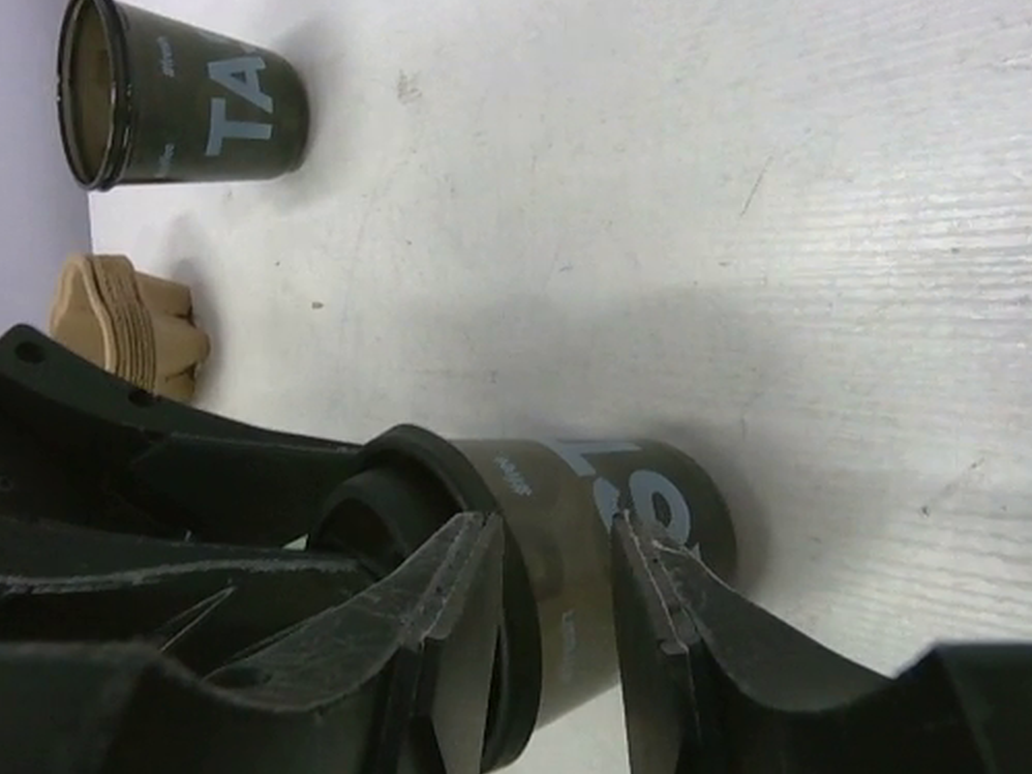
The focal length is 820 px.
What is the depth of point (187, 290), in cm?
54.9
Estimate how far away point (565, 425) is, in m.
0.303
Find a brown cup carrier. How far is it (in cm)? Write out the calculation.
Position in the image: (123, 319)
Edges: (58, 286), (205, 357)
Apparent span = √((205 − 58)² + (357 − 286)²) = 163 px
Physical span ≈ 10.3 cm
Distance = focal length × physical span ÷ apparent span = 820 × 10.3 ÷ 163 = 51.8 cm
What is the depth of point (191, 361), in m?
0.533
